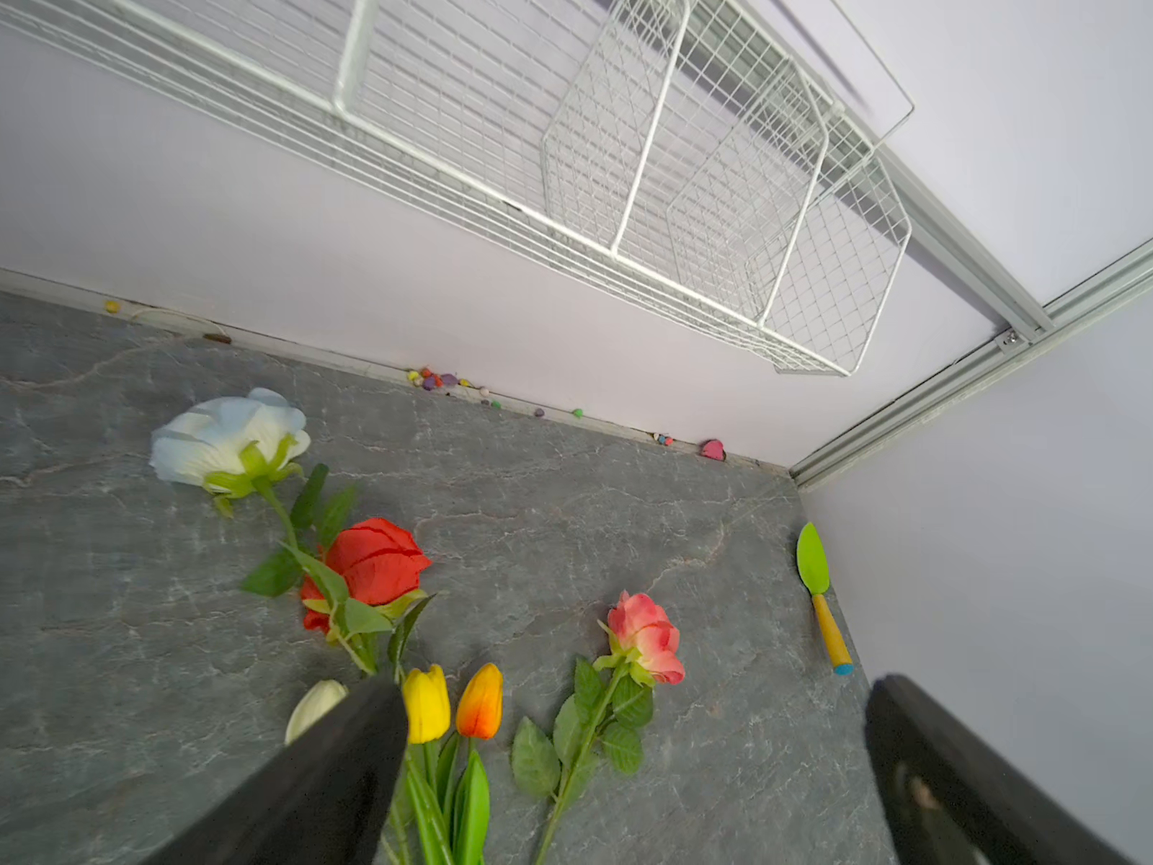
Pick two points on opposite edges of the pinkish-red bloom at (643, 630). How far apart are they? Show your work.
Actual size ≈ 8.0 cm
Edge pixels: (617, 606), (682, 665)
Size in pixels = √((682 - 617)² + (665 - 606)²) = 88 px
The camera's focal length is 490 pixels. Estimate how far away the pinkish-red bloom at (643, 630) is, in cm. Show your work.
Distance from the camera = focal length · actual size / size in pixels = 490 · 8.0 / 88 = 44.5 cm
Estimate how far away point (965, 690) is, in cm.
62.1
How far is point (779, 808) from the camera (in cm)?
49.2
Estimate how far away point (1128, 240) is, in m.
0.547
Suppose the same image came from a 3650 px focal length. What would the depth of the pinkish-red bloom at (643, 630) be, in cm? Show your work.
Distance from the camera = focal length · actual size / size in pixels = 3650 · 8.0 / 88 = 331.8 cm
